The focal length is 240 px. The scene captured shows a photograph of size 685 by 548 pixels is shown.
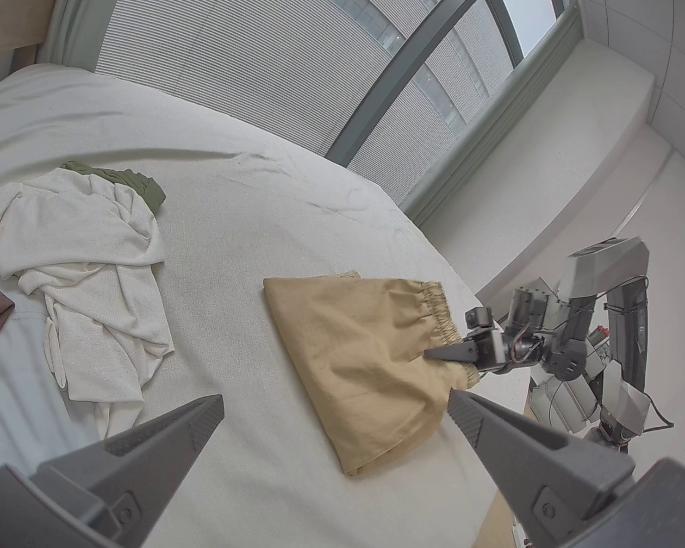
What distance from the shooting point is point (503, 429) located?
0.052 meters

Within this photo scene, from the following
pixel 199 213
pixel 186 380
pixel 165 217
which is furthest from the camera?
pixel 199 213

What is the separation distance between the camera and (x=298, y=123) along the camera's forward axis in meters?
1.170

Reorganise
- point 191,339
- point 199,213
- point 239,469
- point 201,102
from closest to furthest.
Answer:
point 239,469 → point 191,339 → point 199,213 → point 201,102

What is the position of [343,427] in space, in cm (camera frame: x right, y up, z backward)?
(0.2, -15.5, -21.7)

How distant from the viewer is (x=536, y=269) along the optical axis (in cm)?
193.4

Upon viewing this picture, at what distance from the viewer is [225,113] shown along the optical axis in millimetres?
925

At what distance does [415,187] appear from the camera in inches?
69.79

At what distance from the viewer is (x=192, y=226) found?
308 millimetres

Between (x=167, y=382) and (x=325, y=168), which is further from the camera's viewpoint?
(x=325, y=168)

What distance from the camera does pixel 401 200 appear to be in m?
1.863

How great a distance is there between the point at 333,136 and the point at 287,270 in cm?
127.7

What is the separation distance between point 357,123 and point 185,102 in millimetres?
942

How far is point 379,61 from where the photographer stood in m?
1.082

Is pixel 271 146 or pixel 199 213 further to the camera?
pixel 271 146

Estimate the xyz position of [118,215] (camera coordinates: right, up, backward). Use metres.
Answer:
(-0.241, 0.064, -0.192)

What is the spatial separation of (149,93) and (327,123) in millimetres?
948

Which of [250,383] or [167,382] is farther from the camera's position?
[250,383]

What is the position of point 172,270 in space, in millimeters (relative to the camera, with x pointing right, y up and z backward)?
(-199, 5, -242)

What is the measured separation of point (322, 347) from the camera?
27.1cm

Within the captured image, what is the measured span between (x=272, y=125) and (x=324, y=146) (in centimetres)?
36.5

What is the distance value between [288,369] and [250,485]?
0.425ft

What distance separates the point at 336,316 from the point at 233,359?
0.441ft
